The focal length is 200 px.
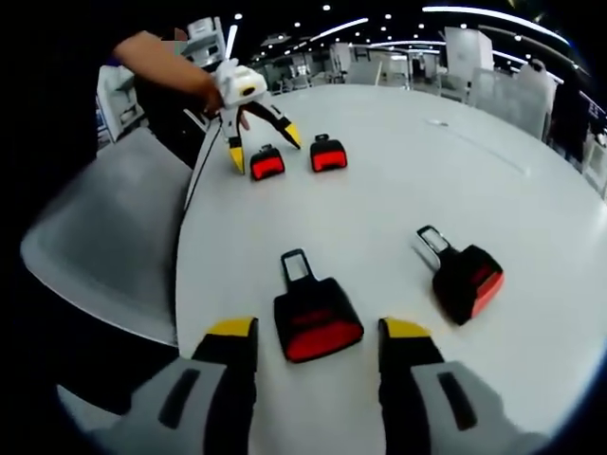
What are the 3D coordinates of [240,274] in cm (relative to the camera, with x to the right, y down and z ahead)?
(-6.5, 4.0, 17.5)

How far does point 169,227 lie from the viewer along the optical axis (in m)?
0.260

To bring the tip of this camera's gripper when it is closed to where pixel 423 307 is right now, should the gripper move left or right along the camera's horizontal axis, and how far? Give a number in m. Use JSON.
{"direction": "right", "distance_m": 0.079}

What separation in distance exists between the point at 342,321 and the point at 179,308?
15.7 centimetres

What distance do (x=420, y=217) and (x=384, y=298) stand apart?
0.099m

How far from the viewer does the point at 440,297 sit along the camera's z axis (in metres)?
0.120

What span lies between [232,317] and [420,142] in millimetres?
399

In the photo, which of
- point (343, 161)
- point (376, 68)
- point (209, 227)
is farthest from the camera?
point (376, 68)

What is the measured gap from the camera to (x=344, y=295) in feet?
0.390

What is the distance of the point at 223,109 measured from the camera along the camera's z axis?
0.912 ft

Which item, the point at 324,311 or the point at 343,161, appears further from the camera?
the point at 343,161

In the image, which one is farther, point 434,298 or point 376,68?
point 376,68

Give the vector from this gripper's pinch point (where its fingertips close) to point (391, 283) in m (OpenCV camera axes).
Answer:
(0.059, -0.021, 0.017)

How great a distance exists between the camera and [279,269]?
172 millimetres

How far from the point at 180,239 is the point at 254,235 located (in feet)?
0.391

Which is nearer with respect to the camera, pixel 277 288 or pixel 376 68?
pixel 277 288

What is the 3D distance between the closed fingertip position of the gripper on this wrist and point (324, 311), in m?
0.022

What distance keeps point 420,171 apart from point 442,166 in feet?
0.158

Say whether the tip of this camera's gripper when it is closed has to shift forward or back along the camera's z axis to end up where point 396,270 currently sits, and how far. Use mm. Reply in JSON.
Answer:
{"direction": "forward", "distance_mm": 24}

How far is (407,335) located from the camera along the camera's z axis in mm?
79

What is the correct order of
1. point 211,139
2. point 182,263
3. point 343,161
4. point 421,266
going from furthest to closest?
point 211,139 > point 343,161 > point 182,263 > point 421,266

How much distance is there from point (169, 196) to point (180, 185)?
66 mm

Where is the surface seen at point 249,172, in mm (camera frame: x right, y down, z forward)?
(-104, -103, 324)

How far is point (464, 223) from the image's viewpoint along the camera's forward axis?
16.6cm

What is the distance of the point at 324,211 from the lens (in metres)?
0.214

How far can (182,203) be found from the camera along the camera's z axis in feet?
1.091

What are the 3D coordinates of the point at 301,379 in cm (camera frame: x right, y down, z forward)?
(-0.6, 9.7, 10.5)
